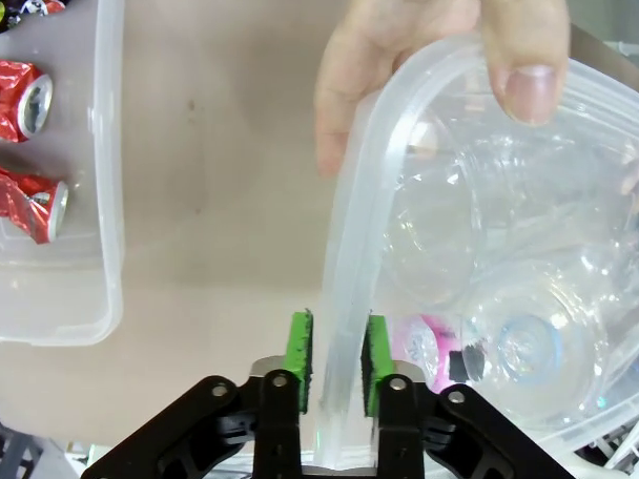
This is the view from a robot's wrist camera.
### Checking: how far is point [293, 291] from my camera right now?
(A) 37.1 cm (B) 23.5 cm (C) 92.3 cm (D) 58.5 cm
(A)

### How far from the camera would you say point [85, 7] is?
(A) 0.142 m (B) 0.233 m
(B)

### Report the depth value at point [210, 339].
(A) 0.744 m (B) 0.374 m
(B)

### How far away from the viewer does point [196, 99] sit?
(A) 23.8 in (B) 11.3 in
(B)

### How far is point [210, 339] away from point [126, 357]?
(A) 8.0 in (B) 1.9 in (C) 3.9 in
(C)

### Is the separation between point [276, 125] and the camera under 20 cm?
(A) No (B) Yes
(A)

